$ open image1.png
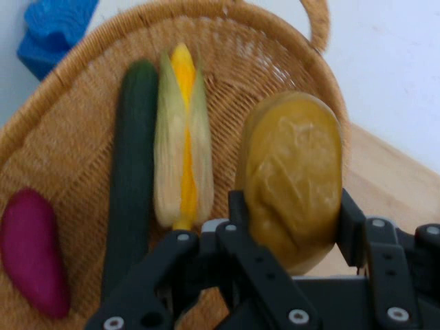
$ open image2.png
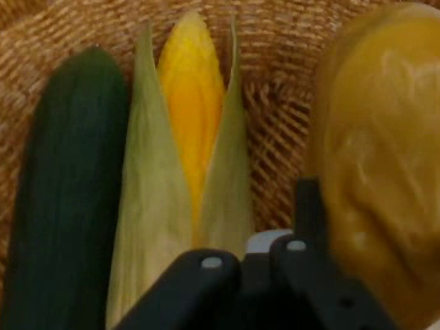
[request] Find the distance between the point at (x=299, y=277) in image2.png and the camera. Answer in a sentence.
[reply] That's 0.131 m.
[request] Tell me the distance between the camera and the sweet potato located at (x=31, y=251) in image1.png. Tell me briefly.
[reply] Depth: 0.359 m.
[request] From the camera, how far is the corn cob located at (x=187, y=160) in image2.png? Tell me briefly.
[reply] About 0.251 m.
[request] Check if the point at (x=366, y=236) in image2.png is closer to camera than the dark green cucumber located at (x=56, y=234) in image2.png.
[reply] Yes.
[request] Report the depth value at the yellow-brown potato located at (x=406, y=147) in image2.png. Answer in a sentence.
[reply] It's about 0.164 m away.
